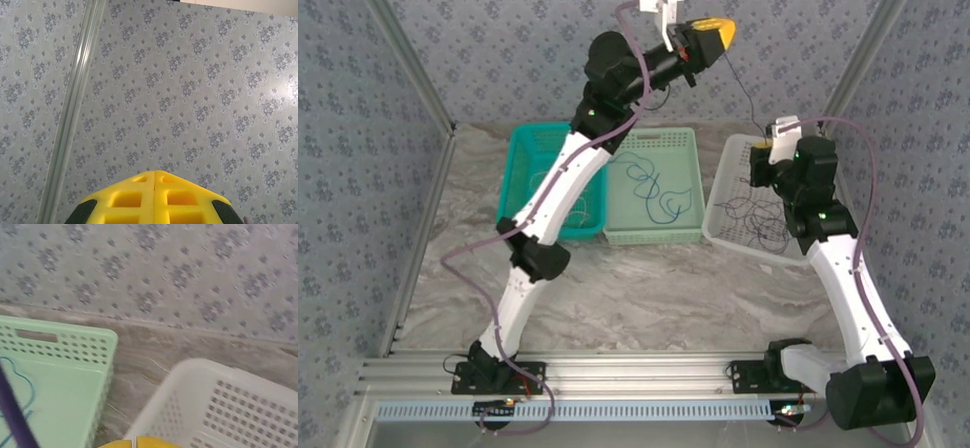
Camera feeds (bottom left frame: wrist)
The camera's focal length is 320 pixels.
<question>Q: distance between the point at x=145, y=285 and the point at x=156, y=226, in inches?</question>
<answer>That's roughly 4.3in.</answer>
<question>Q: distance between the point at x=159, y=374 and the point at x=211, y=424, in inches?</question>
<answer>That's roughly 4.7in.</answer>
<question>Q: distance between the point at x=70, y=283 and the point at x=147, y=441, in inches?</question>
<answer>That's roughly 20.7in.</answer>
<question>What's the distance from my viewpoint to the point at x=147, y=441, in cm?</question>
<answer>Looks like 8.8cm.</answer>
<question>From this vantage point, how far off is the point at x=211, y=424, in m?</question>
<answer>Somewhere near 0.423m.</answer>
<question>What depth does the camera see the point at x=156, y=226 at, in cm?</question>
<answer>The depth is 47.5cm.</answer>
